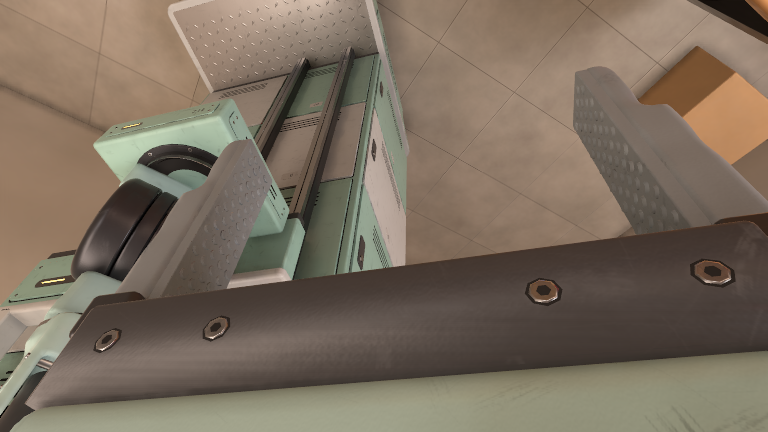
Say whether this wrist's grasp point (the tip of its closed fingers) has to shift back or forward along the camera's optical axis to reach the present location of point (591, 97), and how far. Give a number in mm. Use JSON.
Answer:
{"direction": "back", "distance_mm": 29}

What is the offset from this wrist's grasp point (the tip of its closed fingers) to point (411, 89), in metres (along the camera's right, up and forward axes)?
(0.088, 0.412, 1.332)

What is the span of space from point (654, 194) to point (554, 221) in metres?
1.880

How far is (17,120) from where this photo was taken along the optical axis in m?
1.488

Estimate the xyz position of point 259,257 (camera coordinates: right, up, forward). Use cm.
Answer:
(-16.1, -5.4, 55.0)

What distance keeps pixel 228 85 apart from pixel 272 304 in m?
1.414

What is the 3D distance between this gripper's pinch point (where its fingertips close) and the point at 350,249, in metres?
0.487

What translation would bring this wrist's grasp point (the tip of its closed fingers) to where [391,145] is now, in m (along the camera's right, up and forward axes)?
(0.012, 0.160, 0.994)

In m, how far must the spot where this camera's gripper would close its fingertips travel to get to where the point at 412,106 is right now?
1.424

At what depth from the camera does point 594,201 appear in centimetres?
176.0

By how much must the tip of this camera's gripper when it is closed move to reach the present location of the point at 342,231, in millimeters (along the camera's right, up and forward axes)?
(-71, -53, 500)

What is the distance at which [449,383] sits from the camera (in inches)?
2.03

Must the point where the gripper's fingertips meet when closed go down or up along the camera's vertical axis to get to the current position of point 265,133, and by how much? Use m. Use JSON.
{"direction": "up", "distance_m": 0.147}

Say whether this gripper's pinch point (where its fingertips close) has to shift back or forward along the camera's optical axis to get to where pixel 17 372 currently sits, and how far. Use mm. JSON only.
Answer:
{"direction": "forward", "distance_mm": 148}

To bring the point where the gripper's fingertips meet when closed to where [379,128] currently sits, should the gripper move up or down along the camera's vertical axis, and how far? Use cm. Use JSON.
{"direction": "up", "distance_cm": 17.7}

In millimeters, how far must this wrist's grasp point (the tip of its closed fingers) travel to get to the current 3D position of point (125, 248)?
359

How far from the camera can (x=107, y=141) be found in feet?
1.625

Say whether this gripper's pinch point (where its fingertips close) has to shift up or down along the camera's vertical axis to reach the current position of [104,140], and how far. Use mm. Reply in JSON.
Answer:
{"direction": "up", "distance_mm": 59}

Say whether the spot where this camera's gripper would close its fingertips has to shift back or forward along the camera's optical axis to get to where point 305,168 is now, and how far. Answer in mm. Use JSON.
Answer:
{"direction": "forward", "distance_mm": 605}

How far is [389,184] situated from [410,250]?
101.6cm
